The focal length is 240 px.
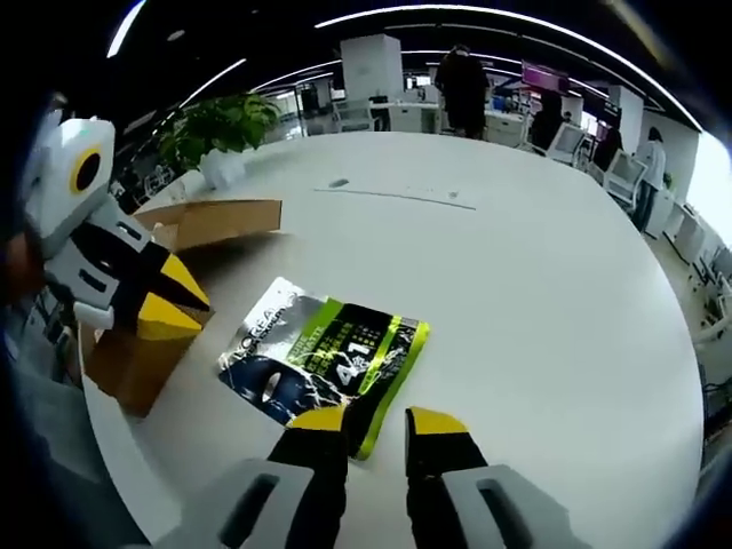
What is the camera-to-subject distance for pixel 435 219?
31.1 centimetres

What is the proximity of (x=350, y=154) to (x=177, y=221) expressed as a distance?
0.55m

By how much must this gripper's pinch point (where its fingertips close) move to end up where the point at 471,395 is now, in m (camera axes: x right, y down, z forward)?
(0.057, 0.017, 0.025)

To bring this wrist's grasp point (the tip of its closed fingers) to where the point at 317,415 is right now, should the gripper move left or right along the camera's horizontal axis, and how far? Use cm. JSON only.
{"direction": "left", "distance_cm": 3.6}

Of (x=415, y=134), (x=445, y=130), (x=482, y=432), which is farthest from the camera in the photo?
(x=445, y=130)

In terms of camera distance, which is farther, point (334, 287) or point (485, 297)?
point (334, 287)

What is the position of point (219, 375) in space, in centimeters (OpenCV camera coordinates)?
(-14.0, 7.3, 17.4)

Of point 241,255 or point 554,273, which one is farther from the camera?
point 241,255

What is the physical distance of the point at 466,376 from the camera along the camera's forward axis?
0.16m

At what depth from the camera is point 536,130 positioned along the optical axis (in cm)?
149.7

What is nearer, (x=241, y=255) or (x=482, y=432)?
(x=482, y=432)

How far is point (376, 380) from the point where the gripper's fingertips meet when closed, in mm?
41

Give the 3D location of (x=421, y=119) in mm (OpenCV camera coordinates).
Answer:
(546, -2120, 2337)

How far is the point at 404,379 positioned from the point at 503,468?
117mm

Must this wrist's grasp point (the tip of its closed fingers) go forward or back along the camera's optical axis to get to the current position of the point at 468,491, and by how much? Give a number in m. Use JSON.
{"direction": "back", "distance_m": 0.084}

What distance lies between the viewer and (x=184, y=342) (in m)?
0.20

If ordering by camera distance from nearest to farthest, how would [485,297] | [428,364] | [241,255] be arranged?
[428,364], [485,297], [241,255]

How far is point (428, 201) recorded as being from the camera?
348mm

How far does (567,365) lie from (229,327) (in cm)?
32.0

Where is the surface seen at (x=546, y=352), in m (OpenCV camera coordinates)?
(0.144, 0.050, 0.165)

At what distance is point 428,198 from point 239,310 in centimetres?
31.1

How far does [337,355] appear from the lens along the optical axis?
0.18 metres

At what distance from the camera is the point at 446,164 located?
18.90 inches

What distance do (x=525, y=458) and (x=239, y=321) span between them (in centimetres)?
27.5

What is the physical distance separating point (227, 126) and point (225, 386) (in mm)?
664

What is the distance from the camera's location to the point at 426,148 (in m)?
0.60

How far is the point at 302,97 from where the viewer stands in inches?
164.78
